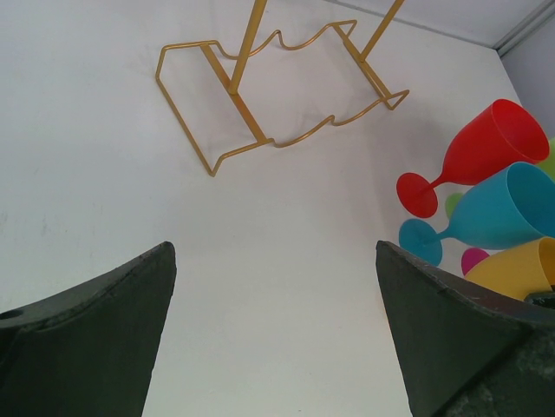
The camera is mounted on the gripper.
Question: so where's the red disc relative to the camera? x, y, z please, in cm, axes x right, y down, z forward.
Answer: (20.9, -0.7, 49.8)

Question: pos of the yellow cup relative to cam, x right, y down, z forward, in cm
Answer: (20.3, 5.5, 28.8)

